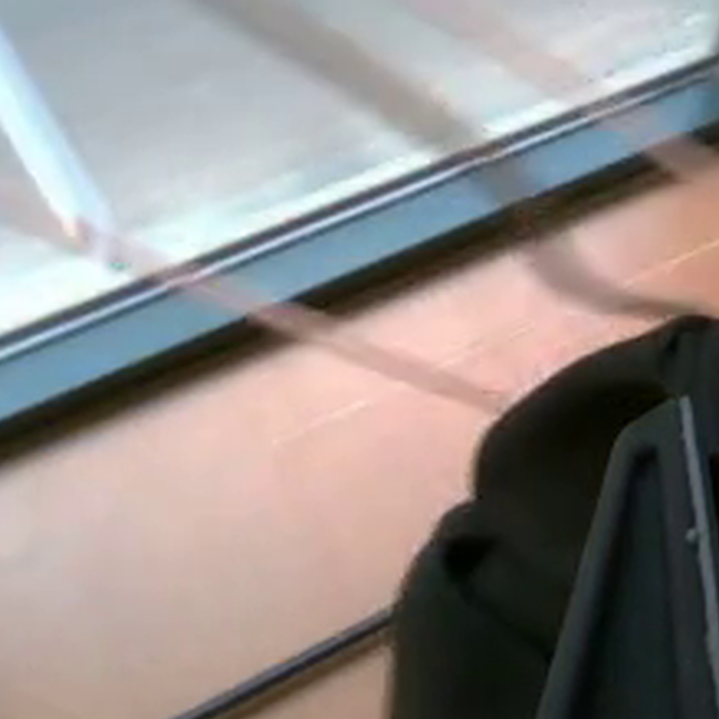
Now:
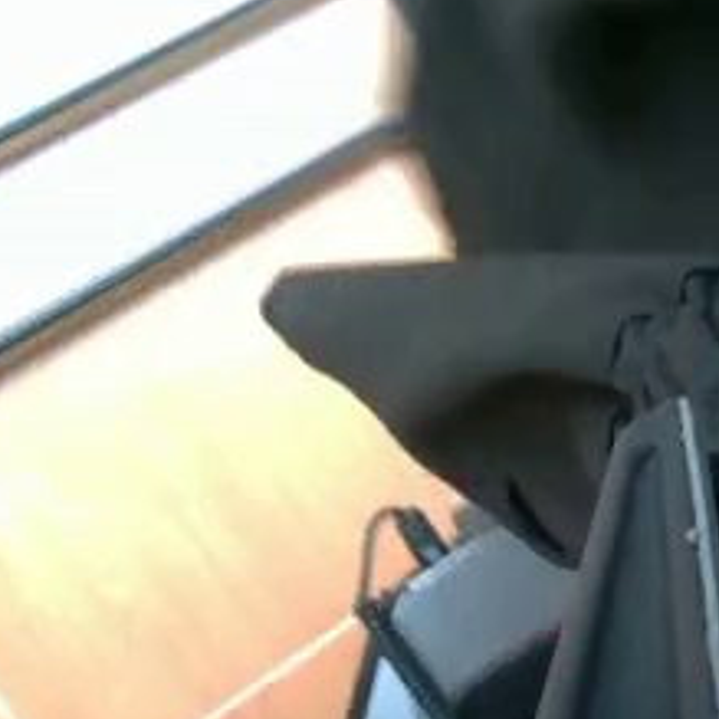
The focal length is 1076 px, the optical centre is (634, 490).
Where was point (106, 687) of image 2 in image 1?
out of view
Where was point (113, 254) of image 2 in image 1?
out of view
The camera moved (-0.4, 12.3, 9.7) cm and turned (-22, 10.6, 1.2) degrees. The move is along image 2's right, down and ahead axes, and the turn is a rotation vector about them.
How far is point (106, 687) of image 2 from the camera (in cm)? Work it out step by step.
Match in image 1: out of view, so can't triangulate
Depth ≈ 115.6 cm
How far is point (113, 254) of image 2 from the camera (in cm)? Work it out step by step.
Match in image 1: out of view, so can't triangulate
Depth ≈ 116.3 cm
